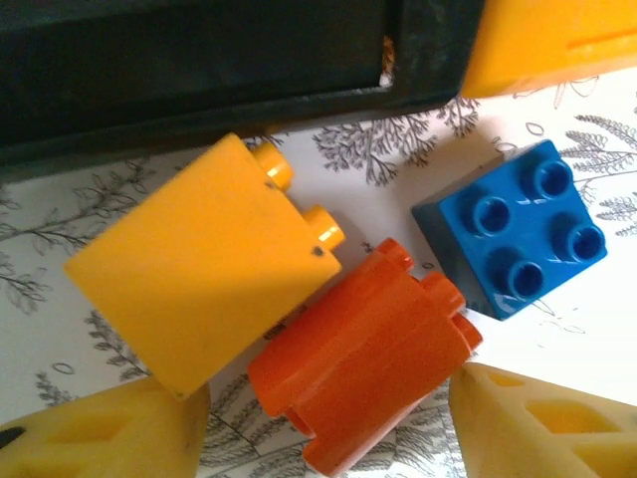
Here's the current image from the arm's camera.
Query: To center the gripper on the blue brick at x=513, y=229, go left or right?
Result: Right.
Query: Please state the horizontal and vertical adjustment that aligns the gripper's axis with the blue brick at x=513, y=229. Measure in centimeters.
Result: 4.1 cm to the right, then 3.6 cm up.
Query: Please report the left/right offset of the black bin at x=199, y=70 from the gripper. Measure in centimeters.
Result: 2.2 cm to the left.
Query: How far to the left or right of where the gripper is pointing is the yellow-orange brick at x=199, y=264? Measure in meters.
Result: 0.023 m to the left.
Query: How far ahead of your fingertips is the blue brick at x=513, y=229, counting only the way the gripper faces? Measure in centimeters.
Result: About 1.0 cm.
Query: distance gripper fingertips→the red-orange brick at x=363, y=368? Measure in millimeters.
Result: About 22 mm.
